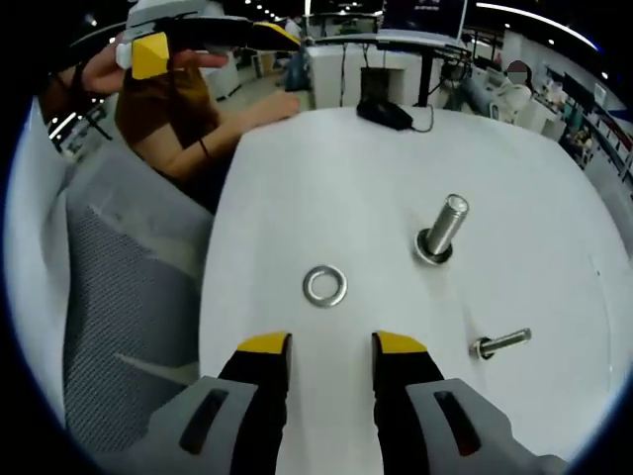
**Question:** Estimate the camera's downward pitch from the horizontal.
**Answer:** 54 degrees

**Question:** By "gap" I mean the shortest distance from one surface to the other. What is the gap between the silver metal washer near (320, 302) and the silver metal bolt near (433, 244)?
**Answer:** 6.2 centimetres

